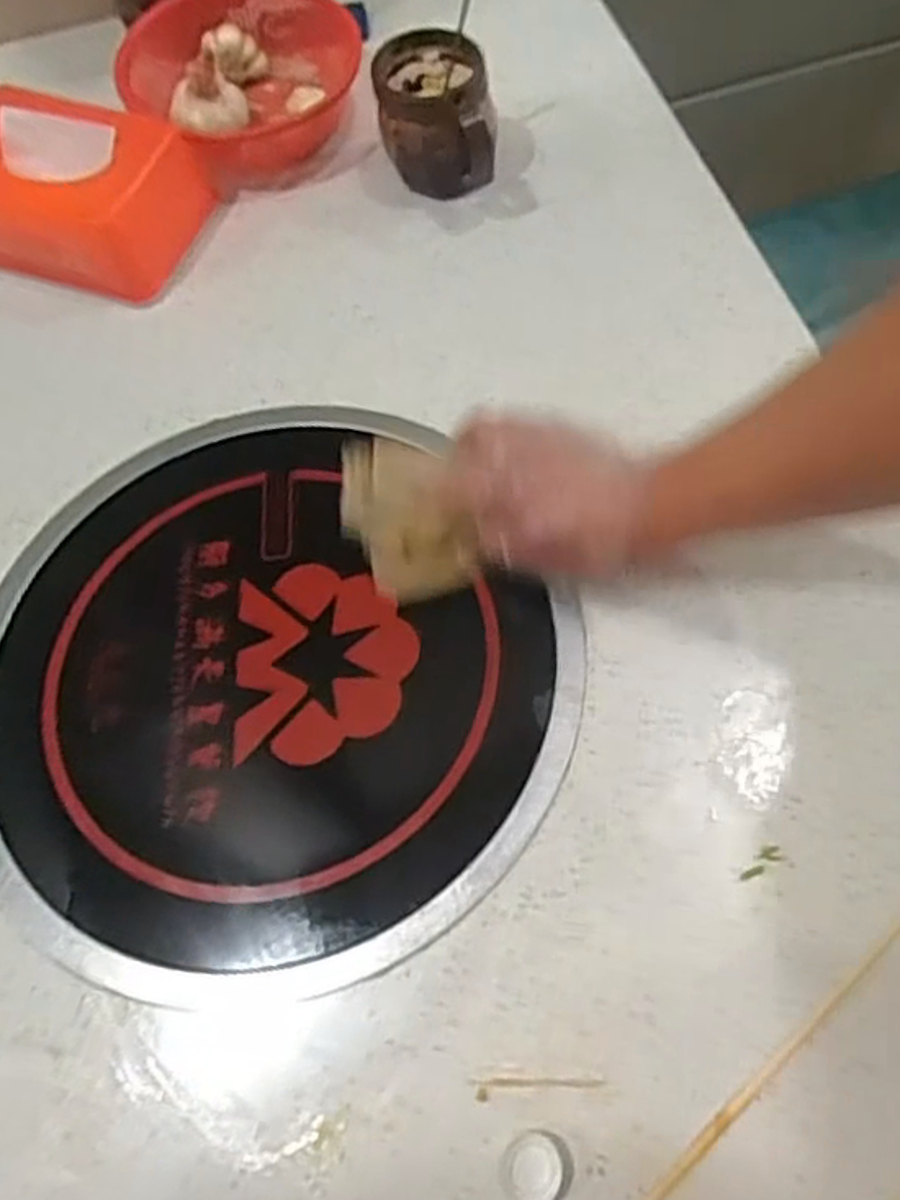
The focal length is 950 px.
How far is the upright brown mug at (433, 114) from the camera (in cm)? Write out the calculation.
Endpoints: (435, 28), (435, 200)
Real size ≈ 12.6 cm
Size in the image = 200 − 28 = 172 px
Distance = focal length × real size / size in the image = 950 × 12.6 / 172 = 69.6 cm
